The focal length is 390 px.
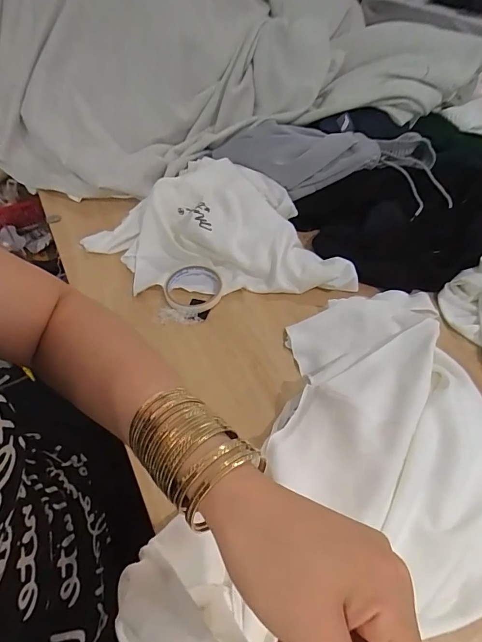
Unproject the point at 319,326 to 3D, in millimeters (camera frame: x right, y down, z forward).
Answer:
(106, 8, 522)

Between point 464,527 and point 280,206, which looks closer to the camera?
point 464,527

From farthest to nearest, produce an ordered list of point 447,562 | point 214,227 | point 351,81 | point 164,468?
1. point 351,81
2. point 214,227
3. point 447,562
4. point 164,468

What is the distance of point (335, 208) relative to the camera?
646 mm

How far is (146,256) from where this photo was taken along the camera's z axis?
64.6 centimetres

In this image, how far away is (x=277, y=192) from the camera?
0.67 m

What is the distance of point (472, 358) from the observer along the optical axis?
52.1 cm

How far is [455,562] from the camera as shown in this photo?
1.132ft

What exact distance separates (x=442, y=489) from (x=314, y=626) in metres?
0.27

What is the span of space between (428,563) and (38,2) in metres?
1.11

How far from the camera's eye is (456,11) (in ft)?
5.23

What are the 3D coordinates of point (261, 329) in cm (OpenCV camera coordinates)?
(2.8, 1.3, 54.8)

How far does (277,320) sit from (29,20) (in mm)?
834

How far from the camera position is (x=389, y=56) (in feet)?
2.42

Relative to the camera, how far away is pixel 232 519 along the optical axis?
0.572 ft

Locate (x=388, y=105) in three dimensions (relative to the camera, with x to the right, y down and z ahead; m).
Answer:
(0.262, -0.384, 0.689)

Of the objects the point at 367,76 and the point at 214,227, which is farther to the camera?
the point at 367,76

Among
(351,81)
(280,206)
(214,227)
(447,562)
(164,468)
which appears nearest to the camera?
(164,468)

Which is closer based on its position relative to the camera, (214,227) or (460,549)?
(460,549)

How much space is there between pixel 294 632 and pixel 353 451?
9.20 inches

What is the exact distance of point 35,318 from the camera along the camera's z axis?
29.1 cm

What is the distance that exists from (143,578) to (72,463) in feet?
0.63

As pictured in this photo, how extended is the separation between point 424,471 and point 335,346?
0.595 ft
